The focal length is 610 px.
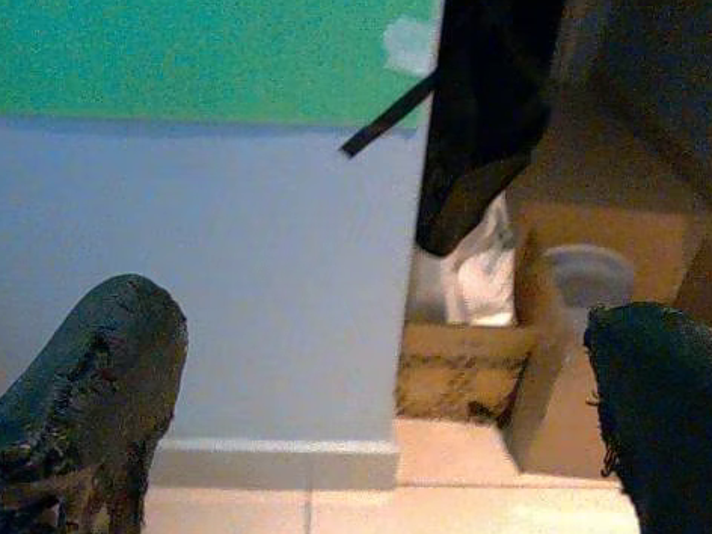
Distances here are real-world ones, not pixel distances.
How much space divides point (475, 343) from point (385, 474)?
22.6cm

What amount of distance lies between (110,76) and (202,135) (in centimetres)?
9.2

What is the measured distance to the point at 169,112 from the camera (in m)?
0.55

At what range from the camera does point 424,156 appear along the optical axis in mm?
649

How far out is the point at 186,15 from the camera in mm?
501

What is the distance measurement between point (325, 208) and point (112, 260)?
238 mm

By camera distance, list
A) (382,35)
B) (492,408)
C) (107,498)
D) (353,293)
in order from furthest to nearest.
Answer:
1. (492,408)
2. (353,293)
3. (382,35)
4. (107,498)

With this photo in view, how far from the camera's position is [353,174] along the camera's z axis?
1.957 feet

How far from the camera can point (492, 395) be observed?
3.094 ft

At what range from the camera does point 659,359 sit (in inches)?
3.27

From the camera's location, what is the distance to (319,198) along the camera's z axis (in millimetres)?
612

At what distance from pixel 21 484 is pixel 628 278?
1.02 meters

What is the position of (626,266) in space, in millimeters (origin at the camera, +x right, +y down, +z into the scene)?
(428, -1, 972)

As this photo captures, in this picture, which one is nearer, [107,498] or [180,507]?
[107,498]

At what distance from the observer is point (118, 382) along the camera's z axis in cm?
7.4

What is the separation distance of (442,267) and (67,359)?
0.79m

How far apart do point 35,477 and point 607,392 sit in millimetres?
81

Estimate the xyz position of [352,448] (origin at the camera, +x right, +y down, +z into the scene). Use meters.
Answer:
(-0.005, 0.251, 0.846)

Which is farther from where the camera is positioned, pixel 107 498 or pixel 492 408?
pixel 492 408

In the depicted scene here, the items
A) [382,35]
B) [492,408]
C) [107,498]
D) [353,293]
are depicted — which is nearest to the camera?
[107,498]

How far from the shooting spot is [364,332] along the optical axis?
0.74m

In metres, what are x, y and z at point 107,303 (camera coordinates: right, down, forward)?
(-0.035, 0.005, 0.085)

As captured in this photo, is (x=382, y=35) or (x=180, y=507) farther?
(x=180, y=507)
